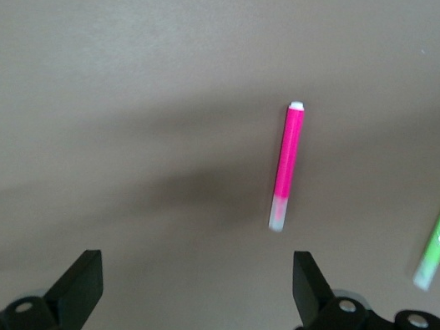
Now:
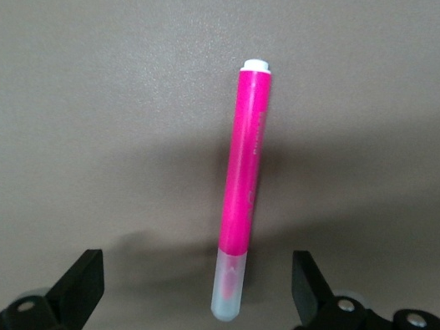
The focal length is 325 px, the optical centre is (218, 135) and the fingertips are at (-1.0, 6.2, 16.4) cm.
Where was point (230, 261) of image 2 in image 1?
[281, 200]
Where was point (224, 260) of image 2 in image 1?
[278, 200]
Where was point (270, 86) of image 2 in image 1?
[304, 117]
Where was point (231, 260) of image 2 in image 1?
[282, 200]
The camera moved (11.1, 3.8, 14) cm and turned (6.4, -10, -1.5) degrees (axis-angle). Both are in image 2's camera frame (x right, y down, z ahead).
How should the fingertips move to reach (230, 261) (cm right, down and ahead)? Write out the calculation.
Same point in image 1: (281, 200)
Lens distortion: small
Without the rotation = (281, 200) rotated by (-6.4, 10, 1.5) degrees = (343, 246)
Parallax in x = 343 - 230 = 113 px
Pixels from centre = 343 - 218 = 125 px
Depth = (focal length * move right - pixels from centre * move ahead) / parallax = (325 * 11.1 - 125 * 14) / 113 = (3607.5 - 1750) / 113 = 1857.5 / 113 = 16.4 cm
Right of the camera = (x - centre x) * depth / focal length = (230 - 218) * 16.4 / 325 = 0.6 cm
Down from the camera = (y - centre y) * depth / focal length = (261 - 135) * 16.4 / 325 = 6.4 cm
From the fingertips = (right, down, depth) - fingertips = (0.6, 6.4, 16.4) - (-1.0, 6.2, 16.4) = (1.6, 0.2, 0.0) cm
Would closing now pinch that exact spot? yes
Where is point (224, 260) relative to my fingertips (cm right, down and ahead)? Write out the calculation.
Same point in image 1: (278, 200)
Lens distortion: small
Without the rotation = (278, 200) rotated by (-6.4, 10, 1.5) degrees = (340, 246)
Parallax in x = 340 - 224 = 116 px
Pixels from centre = 340 - 218 = 122 px
Depth = (focal length * move right - pixels from centre * move ahead) / parallax = (325 * 11.1 - 122 * 14) / 116 = (3607.5 - 1708) / 116 = 1899.5 / 116 = 16.4 cm
Right of the camera = (x - centre x) * depth / focal length = (224 - 218) * 16.4 / 325 = 0.3 cm
Down from the camera = (y - centre y) * depth / focal length = (260 - 135) * 16.4 / 325 = 6.3 cm
From the fingertips = (right, down, depth) - fingertips = (0.3, 6.3, 16.4) - (-1.0, 6.2, 16.4) = (1.3, 0.1, 0.0) cm
Would closing now pinch that exact spot? yes
